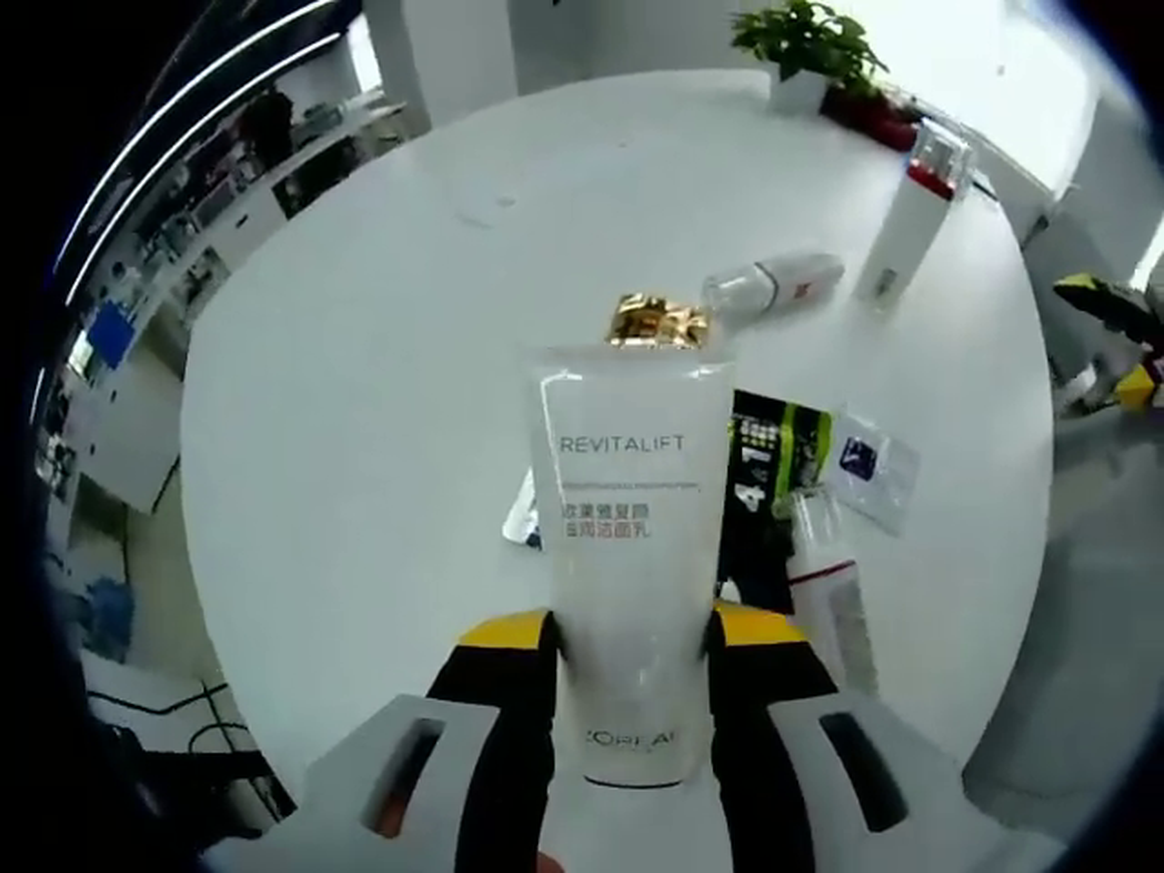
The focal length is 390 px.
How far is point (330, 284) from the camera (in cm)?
30.4
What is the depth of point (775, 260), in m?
0.23
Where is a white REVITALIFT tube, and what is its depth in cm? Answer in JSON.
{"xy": [628, 419], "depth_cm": 8.2}
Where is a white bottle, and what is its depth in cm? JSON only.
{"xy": [906, 237], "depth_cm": 18.4}
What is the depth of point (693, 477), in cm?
8.5
